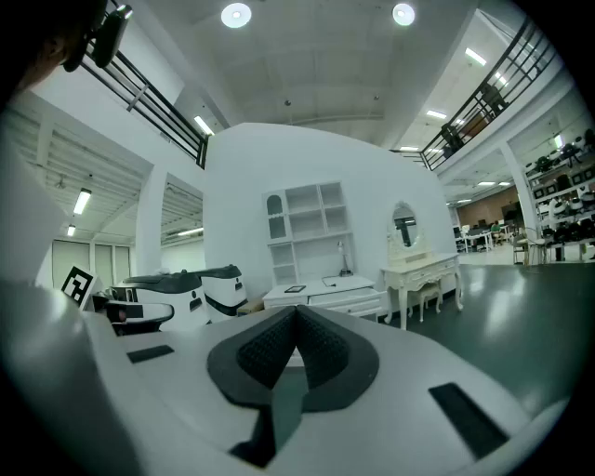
camera distance: the desk at x=326, y=297 less than the surface at x=297, y=152? Reply YES or NO.

YES.

Could you figure out which of the surface at x=251, y=310 and the surface at x=333, y=201 is farther away?

The surface at x=333, y=201.

closer one? the surface at x=372, y=131 / the surface at x=404, y=127

The surface at x=404, y=127.

Under 200 centimetres from the camera, the surface at x=364, y=213? Reply YES or NO.

YES.

Tell me how far into the scene the surface at x=325, y=116 sits, measured from the camera. Roughly is fine. Write numbers in words.

Three hundred ninety-one centimetres.

